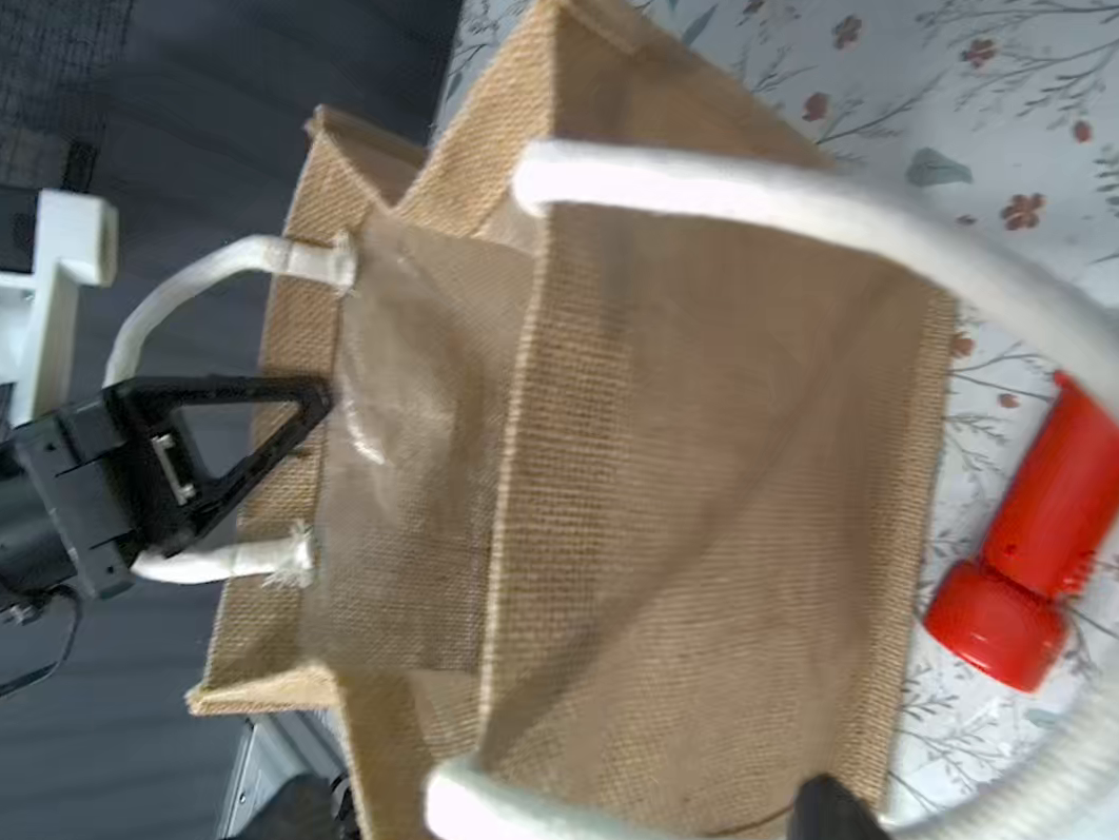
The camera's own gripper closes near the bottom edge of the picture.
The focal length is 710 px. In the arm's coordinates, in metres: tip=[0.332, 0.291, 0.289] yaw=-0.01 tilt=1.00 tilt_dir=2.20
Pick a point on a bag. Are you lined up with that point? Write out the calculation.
Bag: pixel (610, 479)
Spot straight below the gripper: (1034, 694)
Offset right in the image ~ -0.040 m
Offset up in the image ~ 0.056 m
Image right, in the arm's axes = (cos(yaw), sin(yaw)) = (cos(-0.01), sin(-0.01)) = (1.000, -0.010)
Image up, in the arm's axes = (-sin(yaw), cos(yaw)) = (0.010, 1.000)
Move = offset right * image right + offset up * image up = -0.040 * (1.000, -0.010) + 0.056 * (0.010, 1.000) = (-0.039, 0.056) m
Goal = tip + move = (0.332, 0.291) + (-0.039, 0.056) = (0.293, 0.347) m
Distance to move = sqrt((-0.039)**2 + 0.056**2) = 0.068 m
Lined up (within 0.02 m)? 0.068 >= 0.02, so no
